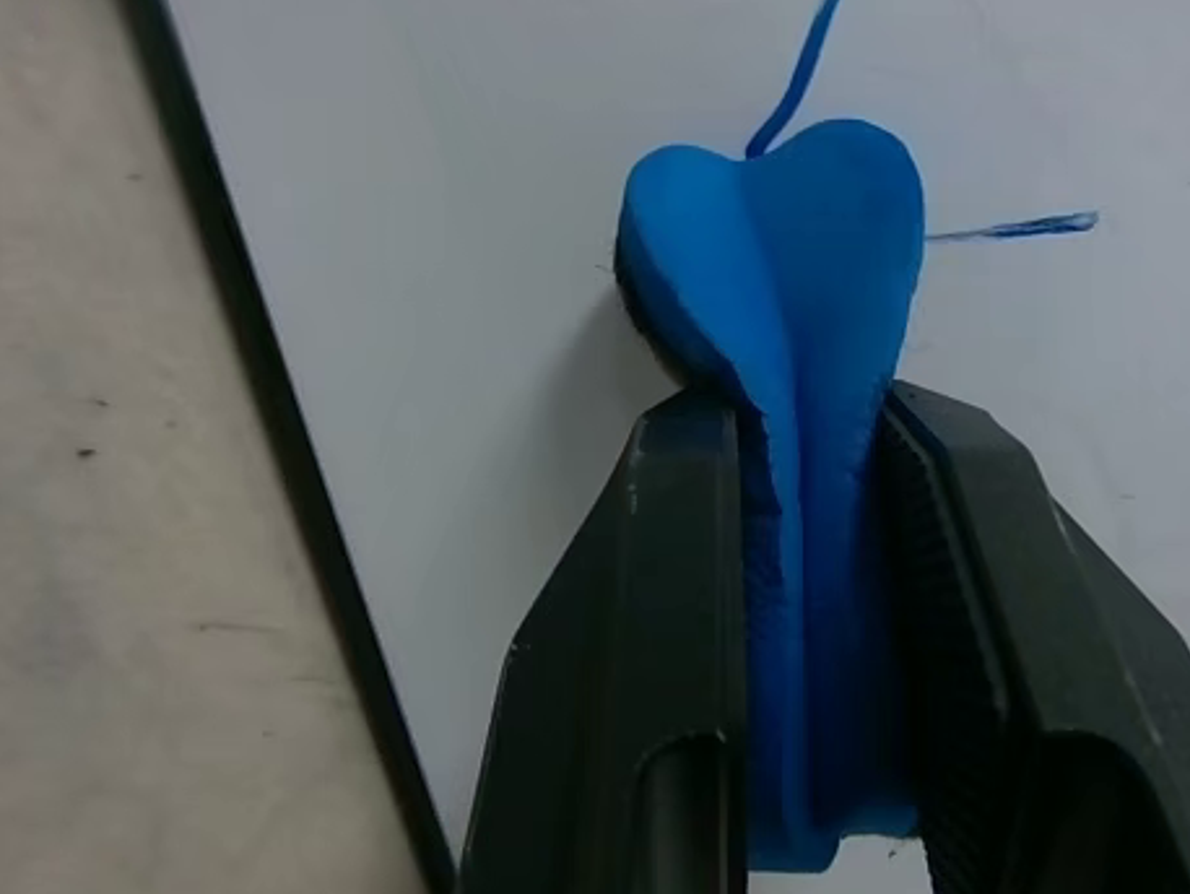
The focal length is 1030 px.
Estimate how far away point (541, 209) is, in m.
0.13
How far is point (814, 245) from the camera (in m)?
0.10
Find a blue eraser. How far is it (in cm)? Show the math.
Pixel: (770, 268)
Opposite edges: (771, 152), (771, 869)
Span in pixels = 869 - 152 = 717 px
Actual span ≈ 6.5 cm
Depth = focal length × actual span / span in pixels = 1030 × 6.5 / 717 = 9.3 cm
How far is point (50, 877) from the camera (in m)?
0.10
